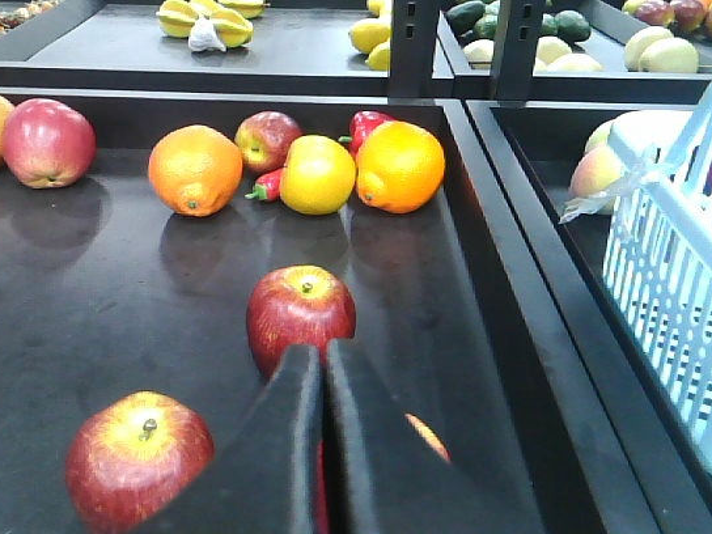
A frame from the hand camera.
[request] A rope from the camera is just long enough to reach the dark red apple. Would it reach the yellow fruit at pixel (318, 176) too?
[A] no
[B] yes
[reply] A
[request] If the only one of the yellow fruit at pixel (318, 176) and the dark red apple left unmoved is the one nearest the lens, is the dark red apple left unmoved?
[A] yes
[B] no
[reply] A
